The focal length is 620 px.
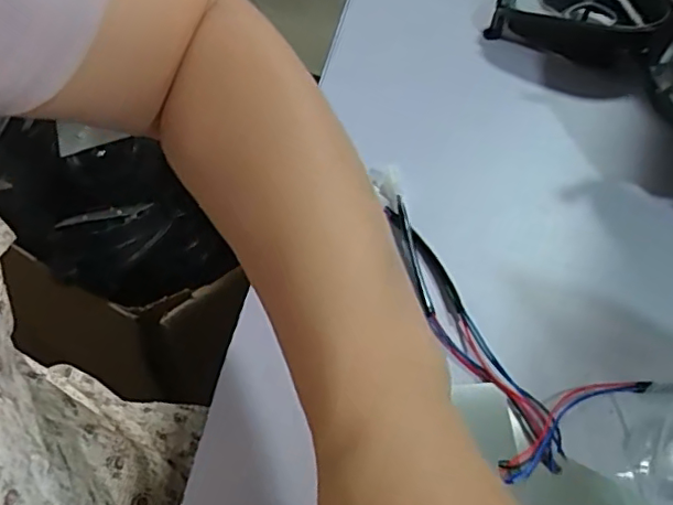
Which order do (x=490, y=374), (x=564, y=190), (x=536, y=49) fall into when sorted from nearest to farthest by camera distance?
(x=490, y=374)
(x=564, y=190)
(x=536, y=49)

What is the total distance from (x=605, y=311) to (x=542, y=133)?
18.5 centimetres

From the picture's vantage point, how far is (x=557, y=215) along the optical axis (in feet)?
1.388

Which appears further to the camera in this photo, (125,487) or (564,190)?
(564,190)

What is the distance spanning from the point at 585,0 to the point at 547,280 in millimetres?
372

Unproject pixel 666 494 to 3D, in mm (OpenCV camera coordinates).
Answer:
(156, 114, 287)

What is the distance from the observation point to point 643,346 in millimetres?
348

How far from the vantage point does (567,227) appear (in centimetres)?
41.5

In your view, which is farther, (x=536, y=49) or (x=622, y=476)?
(x=536, y=49)

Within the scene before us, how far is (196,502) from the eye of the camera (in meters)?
0.281

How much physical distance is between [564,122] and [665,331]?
0.694 feet

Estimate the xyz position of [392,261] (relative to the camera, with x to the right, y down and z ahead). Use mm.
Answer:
(21, 4, 231)

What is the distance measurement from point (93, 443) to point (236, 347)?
3.56 inches

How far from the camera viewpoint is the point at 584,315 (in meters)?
0.360

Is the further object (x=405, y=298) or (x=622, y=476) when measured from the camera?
(x=622, y=476)

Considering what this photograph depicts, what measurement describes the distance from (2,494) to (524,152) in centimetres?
41.3

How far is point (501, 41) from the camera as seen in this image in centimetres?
59.8

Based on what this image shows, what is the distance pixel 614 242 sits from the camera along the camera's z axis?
405 mm

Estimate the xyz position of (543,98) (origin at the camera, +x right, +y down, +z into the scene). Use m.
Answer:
(0.177, -0.131, 0.528)

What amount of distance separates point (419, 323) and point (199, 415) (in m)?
0.336

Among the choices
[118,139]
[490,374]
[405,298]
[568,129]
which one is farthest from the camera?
[118,139]

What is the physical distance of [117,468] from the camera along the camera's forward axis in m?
0.328

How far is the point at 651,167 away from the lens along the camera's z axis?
46.7 centimetres
